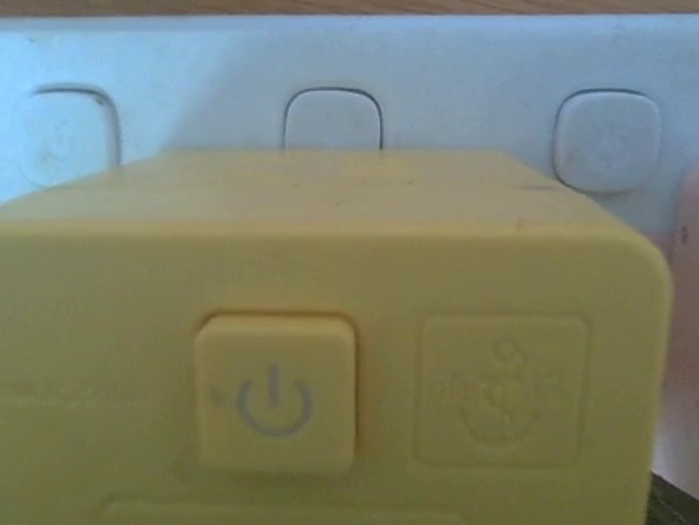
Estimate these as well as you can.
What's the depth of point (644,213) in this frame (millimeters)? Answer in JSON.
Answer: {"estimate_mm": 108}
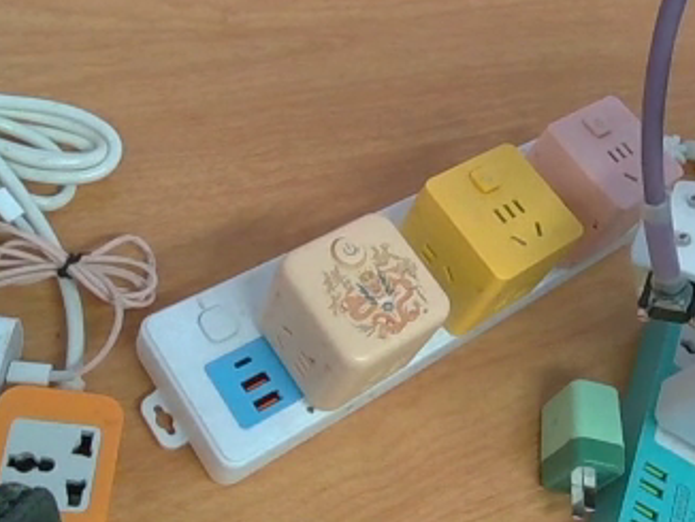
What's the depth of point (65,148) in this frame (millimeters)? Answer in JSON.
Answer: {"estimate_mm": 431}
